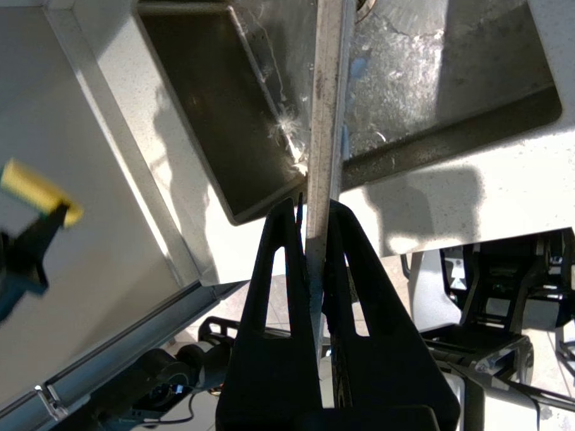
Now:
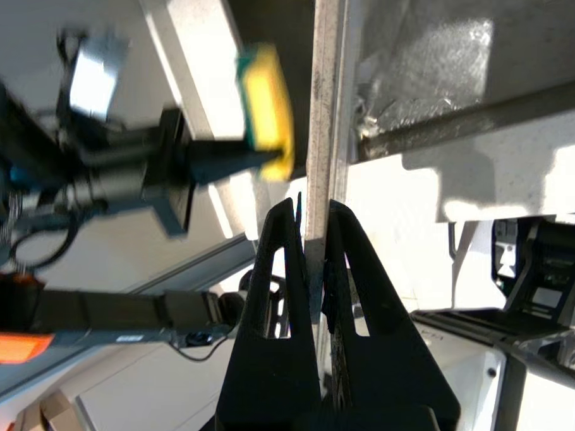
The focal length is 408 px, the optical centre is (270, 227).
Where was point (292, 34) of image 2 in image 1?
[227, 81]
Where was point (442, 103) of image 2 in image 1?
[376, 137]
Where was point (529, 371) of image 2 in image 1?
[486, 394]
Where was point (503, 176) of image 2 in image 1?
[437, 209]
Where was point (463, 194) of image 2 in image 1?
[404, 228]
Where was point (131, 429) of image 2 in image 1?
out of view
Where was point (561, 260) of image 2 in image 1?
[505, 268]
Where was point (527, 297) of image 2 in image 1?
[480, 308]
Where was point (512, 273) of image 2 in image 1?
[464, 286]
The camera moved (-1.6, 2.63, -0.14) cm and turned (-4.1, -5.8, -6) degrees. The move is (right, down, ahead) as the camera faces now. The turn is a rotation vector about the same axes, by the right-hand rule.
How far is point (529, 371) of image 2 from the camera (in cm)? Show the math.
Match in image 1: (486, 394)
Lens distortion: small
Corrected for the turn = (486, 394) rotated by (4.1, 5.8, 6) degrees = (516, 394)
Parallax in y = 394 − 371 = 23 px
Pixels from centre = 394 − 227 = 167 px
Depth = (focal length × move down − pixels from centre × move ahead) / parallax = (408 × 2.63 − 167 × (-0.14)) / 23 = (1073.04 − (-23.38)) / 23 = 1096.42 / 23 = 47.7 cm
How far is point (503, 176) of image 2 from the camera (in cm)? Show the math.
Match in image 1: (437, 209)
Lens distortion: small
Corrected for the turn = (437, 209) rotated by (4.1, 5.8, 6) degrees = (491, 199)
Parallax in y = 199 − 176 = 23 px
Pixels from centre = 199 − 227 = -28 px
Depth = (focal length × move down − pixels from centre × move ahead) / parallax = (408 × 2.63 − (-28) × (-0.14)) / 23 = (1073.04 − 3.92) / 23 = 1069.12 / 23 = 46.5 cm
